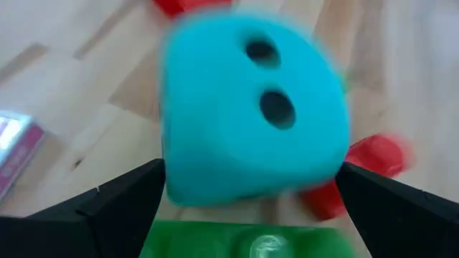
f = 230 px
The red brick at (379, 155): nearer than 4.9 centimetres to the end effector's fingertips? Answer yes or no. No.
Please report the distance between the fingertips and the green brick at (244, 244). It measures 34 millimetres.
